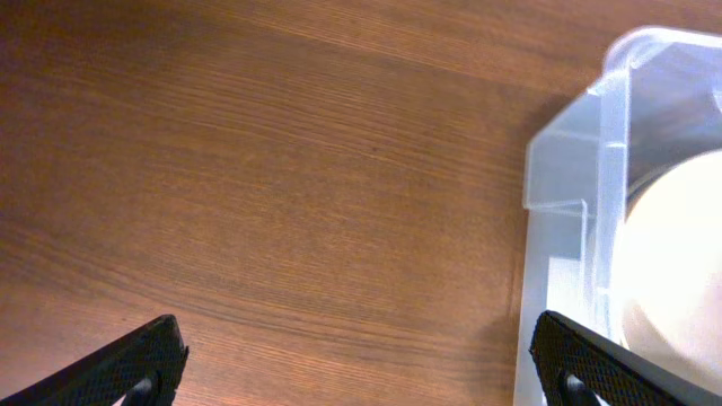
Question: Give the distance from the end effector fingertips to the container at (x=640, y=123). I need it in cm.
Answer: Approximately 32.2 centimeters

